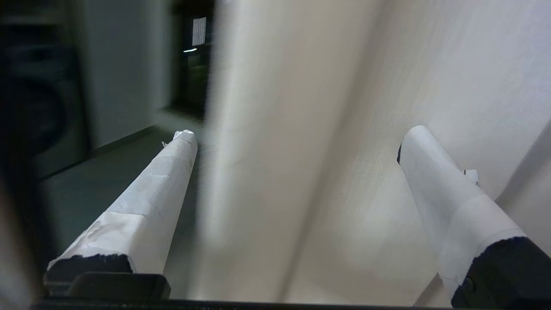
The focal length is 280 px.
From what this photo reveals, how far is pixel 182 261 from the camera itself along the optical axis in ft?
4.926

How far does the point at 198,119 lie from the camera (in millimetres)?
2417

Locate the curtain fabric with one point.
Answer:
[327,86]
